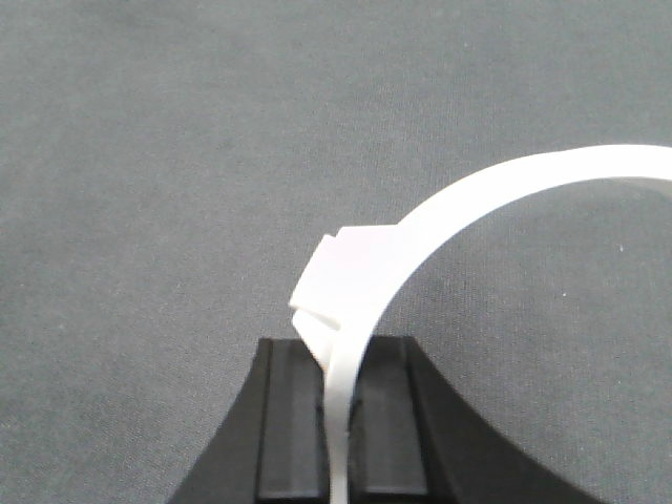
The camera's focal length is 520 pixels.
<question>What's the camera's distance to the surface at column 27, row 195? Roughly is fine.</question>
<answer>~452 millimetres</answer>
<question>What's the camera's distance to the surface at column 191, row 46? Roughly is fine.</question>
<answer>~562 millimetres</answer>
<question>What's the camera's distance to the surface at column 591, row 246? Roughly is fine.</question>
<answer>~355 millimetres</answer>
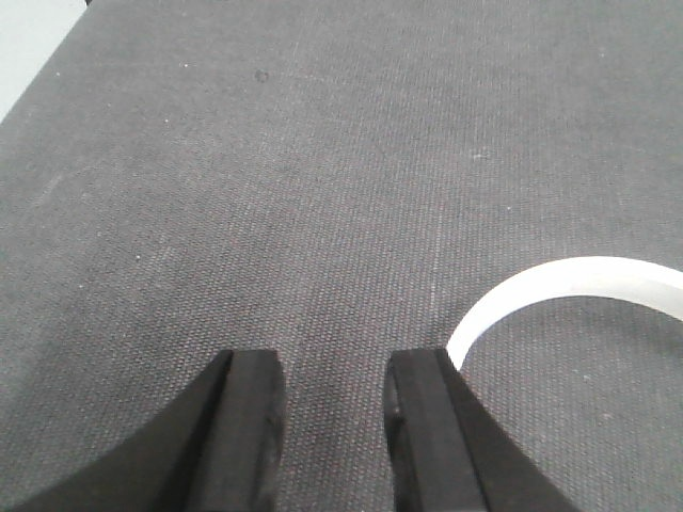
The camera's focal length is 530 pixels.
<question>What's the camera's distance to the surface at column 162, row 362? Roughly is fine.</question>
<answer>~216 millimetres</answer>
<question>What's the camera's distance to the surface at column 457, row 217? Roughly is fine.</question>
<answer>~258 millimetres</answer>
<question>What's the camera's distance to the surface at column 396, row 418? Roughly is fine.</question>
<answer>~86 millimetres</answer>
